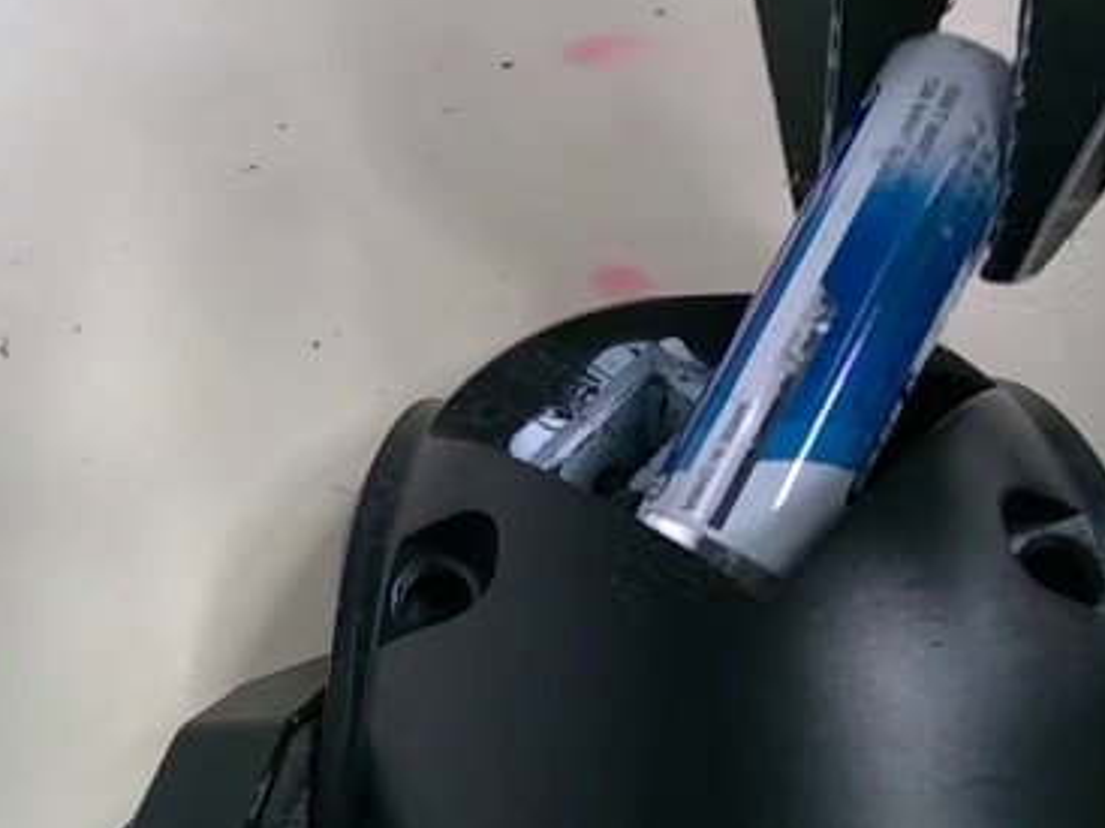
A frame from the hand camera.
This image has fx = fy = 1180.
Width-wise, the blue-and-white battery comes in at 0.5 inches.
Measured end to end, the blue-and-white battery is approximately 1.6 inches.
